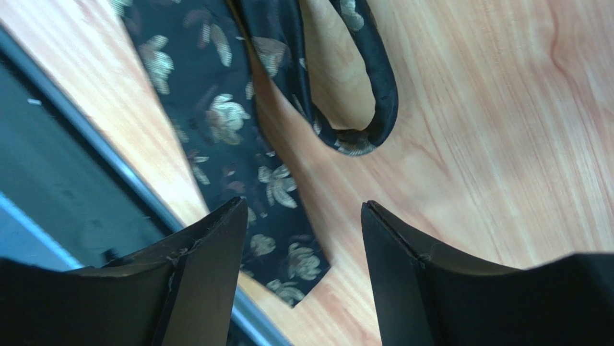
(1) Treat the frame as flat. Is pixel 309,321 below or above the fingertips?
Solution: Below.
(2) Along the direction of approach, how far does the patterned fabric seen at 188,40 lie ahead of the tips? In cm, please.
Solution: 7.7 cm forward.
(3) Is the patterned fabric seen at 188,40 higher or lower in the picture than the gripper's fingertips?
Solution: Higher.
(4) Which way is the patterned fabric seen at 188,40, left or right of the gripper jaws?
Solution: Left!
